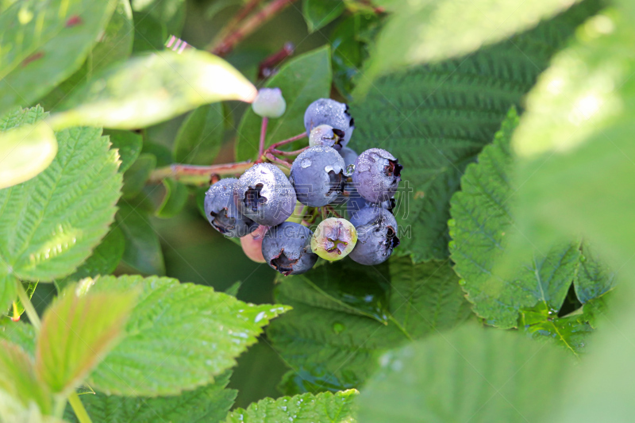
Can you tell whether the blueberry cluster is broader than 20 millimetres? Yes
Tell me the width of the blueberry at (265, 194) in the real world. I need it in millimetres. 14 millimetres
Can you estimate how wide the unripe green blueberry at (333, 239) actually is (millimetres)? 11 millimetres
